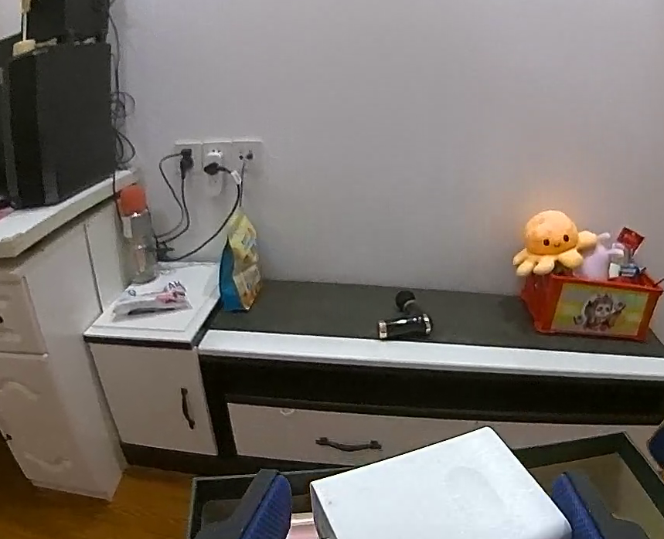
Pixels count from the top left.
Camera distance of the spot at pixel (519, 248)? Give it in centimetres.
I'd estimate 121.6 cm.
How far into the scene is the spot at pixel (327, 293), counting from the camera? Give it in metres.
About 1.239 m.
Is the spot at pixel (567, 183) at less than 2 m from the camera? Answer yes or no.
Yes.
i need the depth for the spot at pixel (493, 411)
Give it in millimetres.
It's about 972 mm away.
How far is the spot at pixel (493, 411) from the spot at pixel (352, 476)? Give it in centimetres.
About 97.7 cm.
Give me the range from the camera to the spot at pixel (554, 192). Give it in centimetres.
Looks like 115.0 cm.
